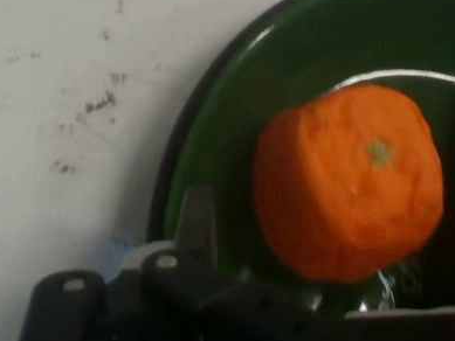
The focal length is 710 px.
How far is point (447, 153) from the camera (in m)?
0.279
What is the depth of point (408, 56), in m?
0.288
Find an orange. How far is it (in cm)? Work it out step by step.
Pixel: (347, 185)
Opposite edges: (256, 216), (439, 155)
Span in the image = sqrt((439 - 256)**2 + (216 - 155)**2) = 193 px
Physical span ~ 6.5 cm
Distance = focal length * physical span / span in the image = 710 * 6.5 / 193 = 23.9 cm
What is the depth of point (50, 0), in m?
0.266
